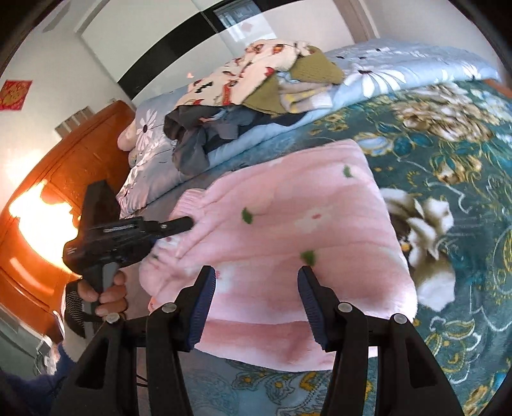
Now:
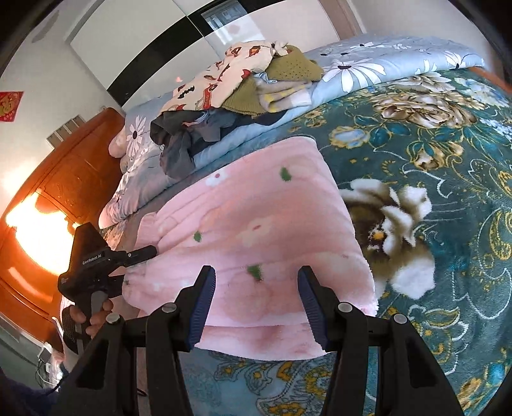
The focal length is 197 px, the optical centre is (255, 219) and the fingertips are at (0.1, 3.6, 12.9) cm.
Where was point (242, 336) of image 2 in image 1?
[266, 347]
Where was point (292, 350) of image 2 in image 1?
[318, 361]
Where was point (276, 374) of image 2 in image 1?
[299, 384]
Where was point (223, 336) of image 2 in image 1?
[246, 346]
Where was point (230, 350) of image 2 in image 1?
[251, 360]
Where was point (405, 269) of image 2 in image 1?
[429, 281]
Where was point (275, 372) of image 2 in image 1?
[298, 382]
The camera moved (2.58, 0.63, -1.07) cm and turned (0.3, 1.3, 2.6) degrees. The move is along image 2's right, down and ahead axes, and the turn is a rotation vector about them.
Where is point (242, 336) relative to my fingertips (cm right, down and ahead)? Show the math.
Same point in image 1: (266, 347)
Lens distortion: too large to triangulate
Estimated depth ≈ 14.6 cm
Right of the camera ≈ -1.2 cm
Down from the camera ≈ 10.0 cm
From the fingertips = (right, down, depth) - fingertips = (-1.2, 10.0, 14.6) - (0.1, 3.6, 12.9) = (-1.3, 6.4, 1.7) cm
Between the fingers? no
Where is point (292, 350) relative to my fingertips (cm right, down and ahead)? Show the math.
Same point in image 1: (318, 361)
Lens distortion: too large to triangulate
Estimated depth ≈ 12.5 cm
Right of the camera ≈ 2.8 cm
Down from the camera ≈ 10.1 cm
From the fingertips = (right, down, depth) - fingertips = (2.8, 10.1, 12.5) - (0.1, 3.6, 12.9) = (2.7, 6.5, -0.4) cm
Between the fingers? no
